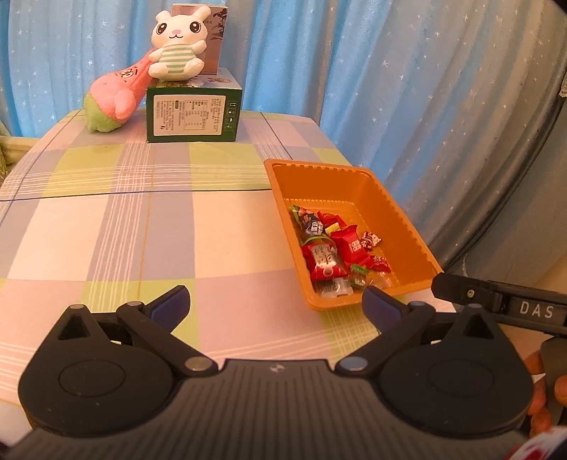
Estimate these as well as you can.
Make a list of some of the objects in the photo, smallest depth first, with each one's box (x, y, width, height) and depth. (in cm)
- red snack packet: [302, 243, 45, 38], 31.0 cm
- red snack packet: [330, 225, 44, 43], 36.7 cm
- red snack packet: [368, 255, 24, 18], 37.7 cm
- red snack packet: [360, 231, 21, 20], 40.6 cm
- red snack packet: [317, 211, 29, 17], 41.7 cm
- white plush toy: [148, 6, 63, 75], 41.8 cm
- pink plush toy: [83, 49, 71, 83], 46.2 cm
- brown box: [171, 4, 57, 71], 48.2 cm
- orange plastic basket: [264, 159, 178, 151], 49.3 cm
- green box: [146, 68, 96, 75], 50.3 cm

